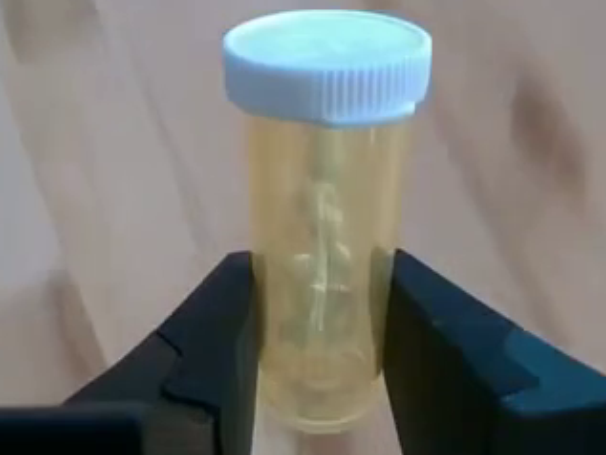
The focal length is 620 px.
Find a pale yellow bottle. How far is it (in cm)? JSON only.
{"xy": [327, 67], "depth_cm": 7.9}
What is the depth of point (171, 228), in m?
0.189
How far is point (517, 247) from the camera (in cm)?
18.8
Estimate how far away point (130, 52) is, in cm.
19.7
